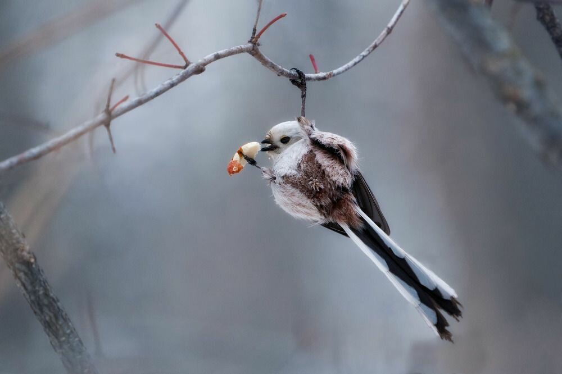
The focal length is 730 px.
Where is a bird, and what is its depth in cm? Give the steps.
Location: (349, 210)
Endpoints: (272, 128), (452, 340)
Span in the image = sqrt((452 - 272)**2 + (340 - 128)**2) = 278 px
Real span ~ 13.5 cm
Distance = focal length * real span / span in the image = 730 * 13.5 / 278 = 35.4 cm
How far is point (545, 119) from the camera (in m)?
0.29
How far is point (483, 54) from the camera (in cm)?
31.1
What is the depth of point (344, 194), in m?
0.36
